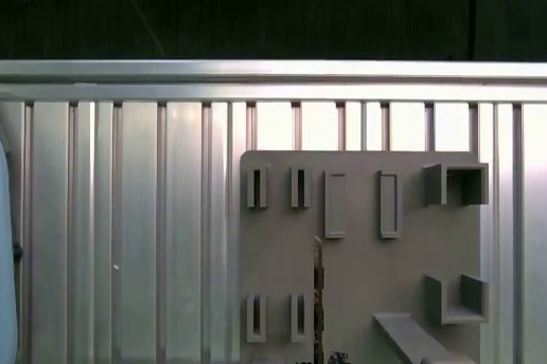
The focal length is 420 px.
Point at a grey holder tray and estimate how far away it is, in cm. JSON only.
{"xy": [393, 216], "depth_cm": 35.5}
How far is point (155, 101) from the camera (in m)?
0.371
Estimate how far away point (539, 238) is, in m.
0.371
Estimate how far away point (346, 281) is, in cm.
36.3
